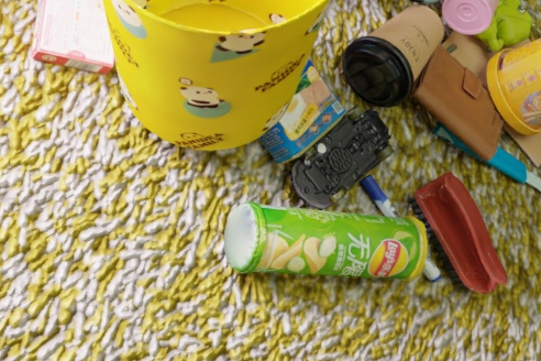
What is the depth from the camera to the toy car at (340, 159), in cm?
113.5
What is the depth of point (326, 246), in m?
1.03
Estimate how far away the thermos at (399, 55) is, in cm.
121.2
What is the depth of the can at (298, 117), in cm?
111.2
